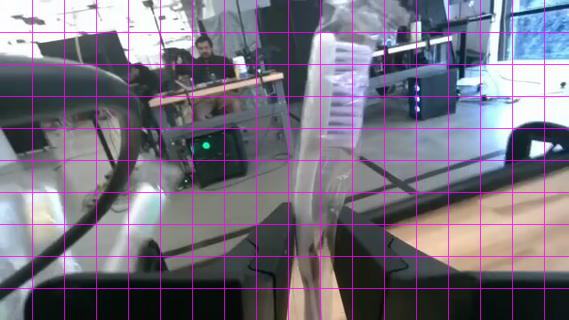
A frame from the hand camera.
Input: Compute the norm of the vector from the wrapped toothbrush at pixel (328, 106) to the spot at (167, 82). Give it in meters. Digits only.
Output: 3.31
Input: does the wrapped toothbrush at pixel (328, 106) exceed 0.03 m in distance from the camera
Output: yes
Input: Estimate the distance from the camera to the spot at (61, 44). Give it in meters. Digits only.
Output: 2.75
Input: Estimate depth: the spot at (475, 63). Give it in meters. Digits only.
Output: 4.44
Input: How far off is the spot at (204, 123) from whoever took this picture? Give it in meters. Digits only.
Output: 2.74
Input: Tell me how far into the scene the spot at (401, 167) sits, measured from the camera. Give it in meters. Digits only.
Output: 2.39
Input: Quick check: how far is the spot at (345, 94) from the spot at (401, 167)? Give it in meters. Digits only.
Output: 2.49
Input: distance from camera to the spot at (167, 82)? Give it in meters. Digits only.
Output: 3.02
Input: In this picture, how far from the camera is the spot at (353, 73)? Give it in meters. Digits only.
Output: 0.08
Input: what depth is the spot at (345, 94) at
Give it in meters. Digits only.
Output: 0.08
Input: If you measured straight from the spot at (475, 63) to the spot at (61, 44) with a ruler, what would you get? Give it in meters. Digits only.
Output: 5.40
